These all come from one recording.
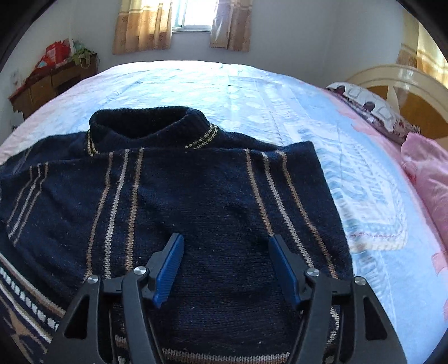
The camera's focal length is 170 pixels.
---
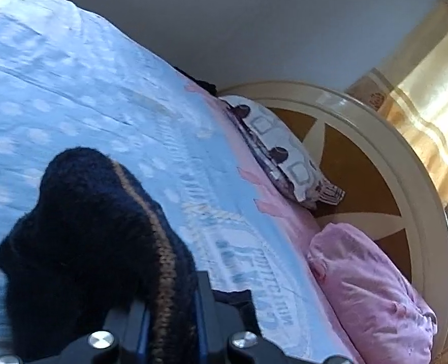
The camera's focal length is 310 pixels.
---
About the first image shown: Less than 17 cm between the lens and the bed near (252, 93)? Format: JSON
{"value": false}
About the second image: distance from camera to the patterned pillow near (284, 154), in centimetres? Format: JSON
{"value_cm": 118.2}
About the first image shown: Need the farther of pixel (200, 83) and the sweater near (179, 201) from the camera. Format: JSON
{"value": "pixel (200, 83)"}
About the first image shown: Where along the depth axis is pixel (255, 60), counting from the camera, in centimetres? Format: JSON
{"value_cm": 146.0}
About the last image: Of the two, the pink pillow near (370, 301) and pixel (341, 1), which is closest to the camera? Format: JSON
{"value": "pink pillow near (370, 301)"}
